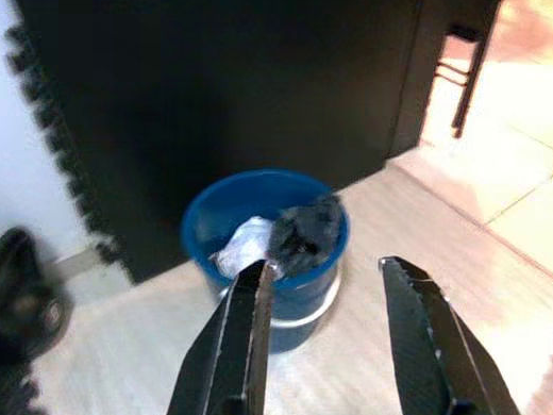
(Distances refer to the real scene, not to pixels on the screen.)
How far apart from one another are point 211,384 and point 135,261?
0.961m

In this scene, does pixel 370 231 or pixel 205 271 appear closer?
pixel 205 271

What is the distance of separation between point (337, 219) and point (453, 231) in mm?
487

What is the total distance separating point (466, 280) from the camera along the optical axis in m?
1.006

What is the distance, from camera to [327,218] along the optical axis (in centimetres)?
82.0

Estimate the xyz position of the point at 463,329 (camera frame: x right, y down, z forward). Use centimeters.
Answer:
(3.5, 2.3, 7.9)

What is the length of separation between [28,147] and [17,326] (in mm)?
340

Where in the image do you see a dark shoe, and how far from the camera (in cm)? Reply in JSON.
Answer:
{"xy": [4, 292], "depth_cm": 82.7}

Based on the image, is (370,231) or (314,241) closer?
(314,241)

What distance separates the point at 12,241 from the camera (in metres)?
0.853

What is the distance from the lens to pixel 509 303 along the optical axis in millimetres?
956

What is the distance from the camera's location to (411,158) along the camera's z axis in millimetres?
1350

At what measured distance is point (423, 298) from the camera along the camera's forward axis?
0.086 m

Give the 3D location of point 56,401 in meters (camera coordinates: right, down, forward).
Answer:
(-0.424, 0.375, 0.858)

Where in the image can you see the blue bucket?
(265, 254)

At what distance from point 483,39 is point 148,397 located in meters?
1.216

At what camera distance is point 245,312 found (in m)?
0.085

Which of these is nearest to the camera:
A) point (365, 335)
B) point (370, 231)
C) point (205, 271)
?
point (205, 271)

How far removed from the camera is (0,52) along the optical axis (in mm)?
714
